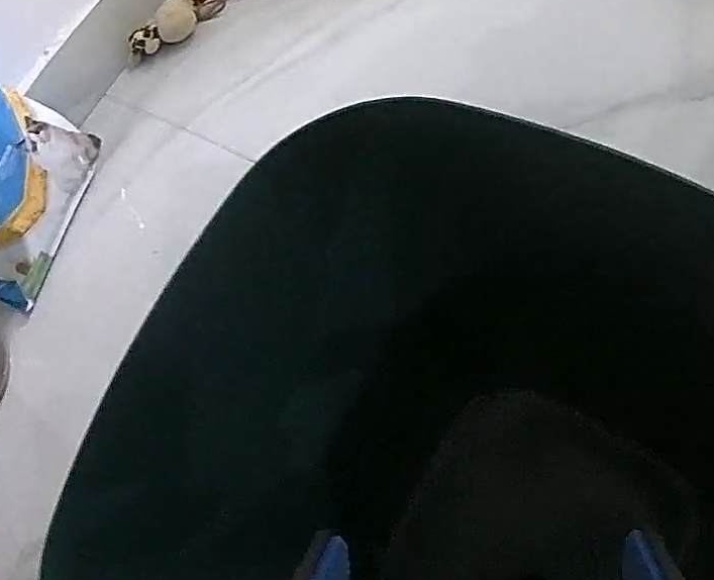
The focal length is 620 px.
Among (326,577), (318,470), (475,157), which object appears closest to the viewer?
(326,577)

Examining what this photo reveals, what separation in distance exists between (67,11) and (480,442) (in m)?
0.68

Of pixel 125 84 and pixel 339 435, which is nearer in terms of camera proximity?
pixel 339 435

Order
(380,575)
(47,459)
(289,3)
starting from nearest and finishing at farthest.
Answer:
(380,575)
(47,459)
(289,3)

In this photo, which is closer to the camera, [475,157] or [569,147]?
[569,147]

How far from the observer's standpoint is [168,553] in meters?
0.21

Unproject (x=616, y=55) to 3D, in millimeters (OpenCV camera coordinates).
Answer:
(215, -214, 485)

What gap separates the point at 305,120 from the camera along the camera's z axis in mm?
572

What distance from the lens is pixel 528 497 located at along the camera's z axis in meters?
0.34

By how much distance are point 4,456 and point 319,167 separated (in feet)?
1.91

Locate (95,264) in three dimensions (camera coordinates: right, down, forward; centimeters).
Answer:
(-27.6, -3.4, 61.3)

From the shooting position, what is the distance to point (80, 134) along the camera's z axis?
2.135 ft

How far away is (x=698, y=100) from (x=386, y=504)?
15.77 inches

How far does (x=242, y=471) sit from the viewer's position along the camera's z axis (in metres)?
0.24

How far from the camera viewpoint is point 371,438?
0.33 m

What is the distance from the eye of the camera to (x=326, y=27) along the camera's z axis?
61.6cm

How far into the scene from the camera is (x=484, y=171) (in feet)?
0.60

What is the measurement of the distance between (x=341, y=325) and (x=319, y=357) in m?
0.02

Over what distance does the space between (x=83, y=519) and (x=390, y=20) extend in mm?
546

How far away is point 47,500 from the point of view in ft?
1.77

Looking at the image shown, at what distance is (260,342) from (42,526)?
18.44 inches

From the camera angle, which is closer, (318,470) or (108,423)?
(108,423)

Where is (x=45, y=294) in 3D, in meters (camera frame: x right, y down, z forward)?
(-0.349, -0.006, 0.632)
